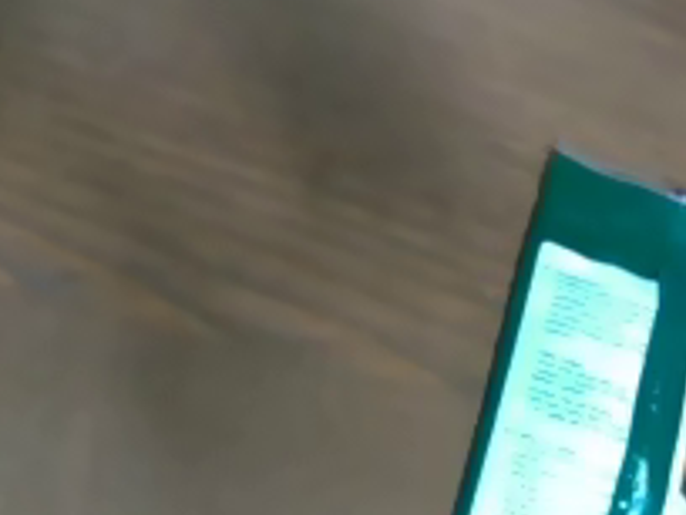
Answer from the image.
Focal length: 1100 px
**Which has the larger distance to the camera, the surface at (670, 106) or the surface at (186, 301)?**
The surface at (670, 106).

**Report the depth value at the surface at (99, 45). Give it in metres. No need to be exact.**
0.43m.

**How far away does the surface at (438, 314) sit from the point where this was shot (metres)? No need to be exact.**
0.42m.

